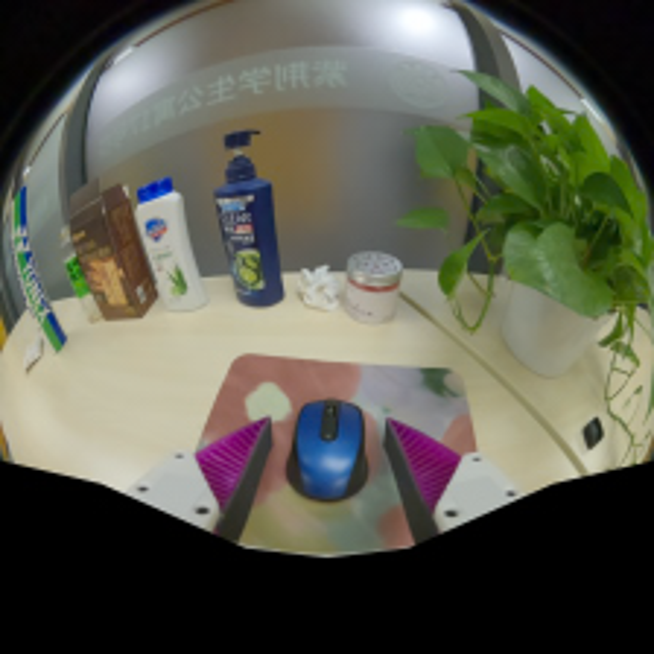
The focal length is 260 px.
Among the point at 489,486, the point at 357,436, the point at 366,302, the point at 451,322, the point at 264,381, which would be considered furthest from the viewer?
the point at 451,322

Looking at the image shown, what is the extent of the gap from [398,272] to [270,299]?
0.571 feet

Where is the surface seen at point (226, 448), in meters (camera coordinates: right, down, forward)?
(-0.053, 0.064, 0.116)

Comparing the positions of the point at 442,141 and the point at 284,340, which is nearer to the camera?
the point at 442,141

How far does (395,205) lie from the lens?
440mm

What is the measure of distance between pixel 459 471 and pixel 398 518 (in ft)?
0.345

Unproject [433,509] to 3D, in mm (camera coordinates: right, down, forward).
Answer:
(39, 67, 69)

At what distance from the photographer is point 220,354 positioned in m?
0.287

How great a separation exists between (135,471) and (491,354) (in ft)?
1.412

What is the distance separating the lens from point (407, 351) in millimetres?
287

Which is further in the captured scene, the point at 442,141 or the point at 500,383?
the point at 500,383

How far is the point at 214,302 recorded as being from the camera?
0.369 metres

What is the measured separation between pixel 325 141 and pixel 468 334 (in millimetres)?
390

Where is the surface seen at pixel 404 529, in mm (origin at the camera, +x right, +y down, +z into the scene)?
(59, 156, 140)

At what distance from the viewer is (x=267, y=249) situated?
0.300 meters

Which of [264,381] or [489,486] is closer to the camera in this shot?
[489,486]

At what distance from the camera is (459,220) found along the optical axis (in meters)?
0.448

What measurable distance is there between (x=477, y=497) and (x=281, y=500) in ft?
0.503

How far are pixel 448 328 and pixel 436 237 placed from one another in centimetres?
25.8

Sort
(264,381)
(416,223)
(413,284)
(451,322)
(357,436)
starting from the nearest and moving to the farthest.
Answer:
(357,436), (416,223), (264,381), (451,322), (413,284)

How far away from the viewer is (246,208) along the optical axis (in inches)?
10.12

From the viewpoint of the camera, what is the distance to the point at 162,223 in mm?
258

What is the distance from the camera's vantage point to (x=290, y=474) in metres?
0.170
